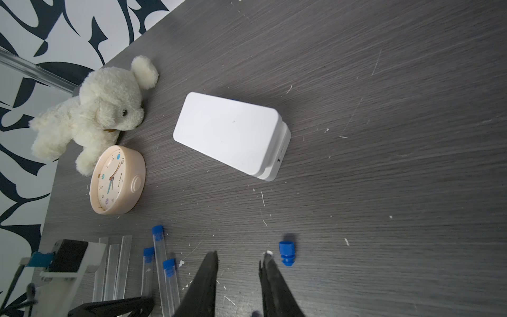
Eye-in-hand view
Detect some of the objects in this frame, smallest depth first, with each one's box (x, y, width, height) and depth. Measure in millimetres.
white rectangular box: [173, 92, 118, 89], 181 mm
blue plastic cap: [279, 241, 16, 26], 183 mm
clear plastic tube: [163, 259, 17, 56], 254 mm
blue plastic cap: [163, 259, 12, 11], 261 mm
clear plastic tube: [152, 225, 21, 92], 275 mm
clear plastic tube: [141, 247, 13, 50], 284 mm
blue plastic cap: [143, 247, 11, 10], 285 mm
white stuffed animal: [29, 56, 129, 120], 309 mm
clear plastic tube: [114, 235, 19, 65], 322 mm
round alarm clock: [89, 145, 57, 70], 323 mm

